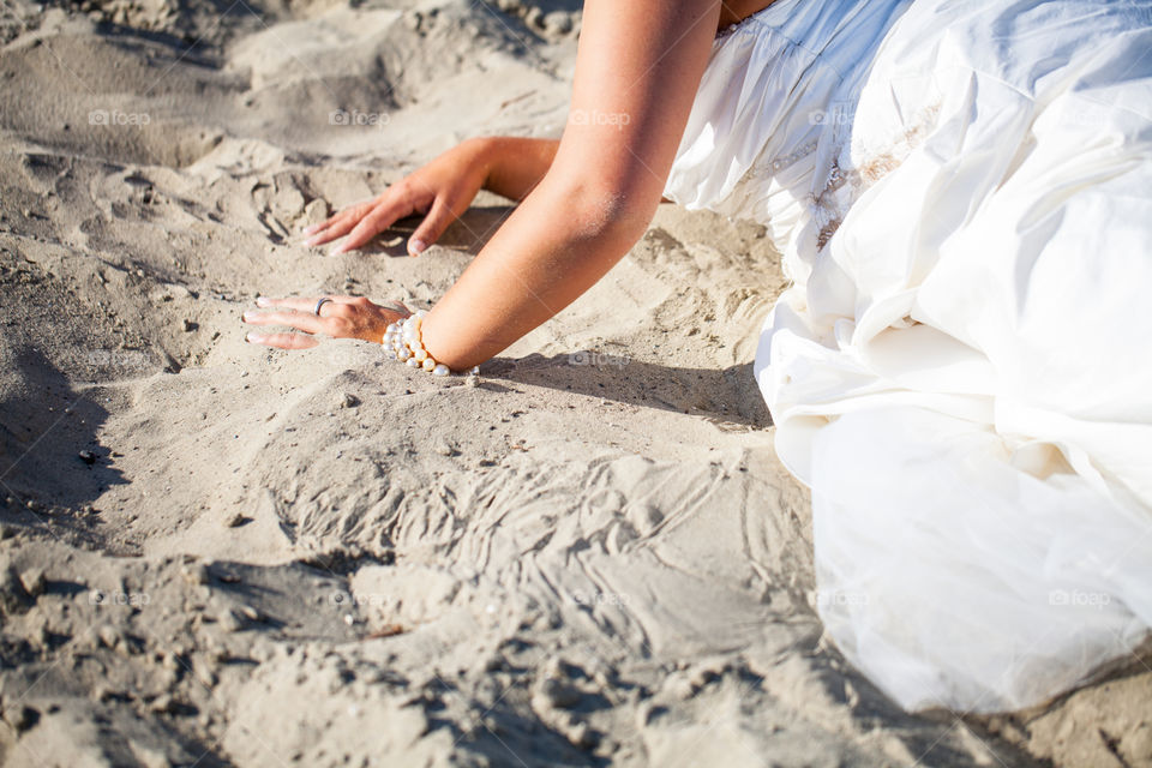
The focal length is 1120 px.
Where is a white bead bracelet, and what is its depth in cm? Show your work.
Pixel: (413, 346)
Edge pixels: (389, 325), (474, 375)
Apparent size = sqrt((474 - 389)**2 + (375 - 325)**2) = 99 px
True size ~ 7.5 cm
Distance = focal length * true size / apparent size = 1120 * 7.5 / 99 = 84.8 cm
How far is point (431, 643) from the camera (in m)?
0.634
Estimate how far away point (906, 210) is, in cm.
72.3
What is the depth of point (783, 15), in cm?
83.2
